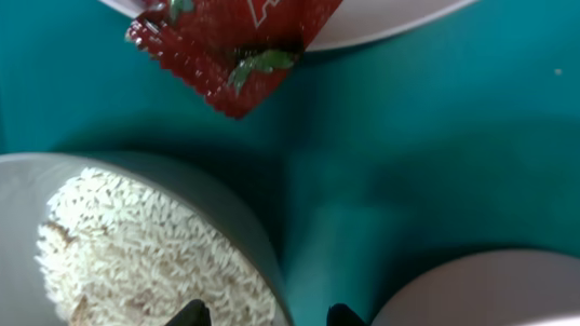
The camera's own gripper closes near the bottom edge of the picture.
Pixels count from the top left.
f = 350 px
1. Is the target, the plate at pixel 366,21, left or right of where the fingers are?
right
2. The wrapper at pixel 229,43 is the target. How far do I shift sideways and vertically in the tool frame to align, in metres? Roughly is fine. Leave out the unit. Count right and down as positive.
[-0.01, -0.07]
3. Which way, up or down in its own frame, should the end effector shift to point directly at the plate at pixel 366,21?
up
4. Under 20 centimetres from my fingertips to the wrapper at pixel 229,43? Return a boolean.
True
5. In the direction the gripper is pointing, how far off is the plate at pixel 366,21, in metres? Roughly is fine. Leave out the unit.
0.03
